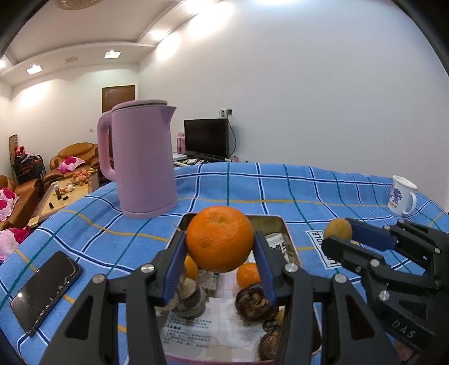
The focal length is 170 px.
If this picture were rotated 180 degrees, would the pink kettle end up to the left or right of the orange located at (x=219, y=235)?
right

Two claims: the orange located at (x=219, y=235) is to the left of the pink kettle, or the orange located at (x=219, y=235) is to the right of the pink kettle, from the camera's view. Which direction appears in the true claim: right or left?
right

If someone denied that the television is farther from the camera than the orange located at (x=219, y=235), would they be wrong or right?
wrong

Judging sizes from this photo as if everything were the same distance away, would you overestimate or underestimate the size of the television relative to the orange located at (x=219, y=235)?
underestimate

Could a hand that only just wraps around the television manage to wrap around the orange located at (x=219, y=235)?
yes

If a gripper carried one of them right in front of its camera, which would leave more of the scene visible, the orange located at (x=219, y=235) or the television?
the orange

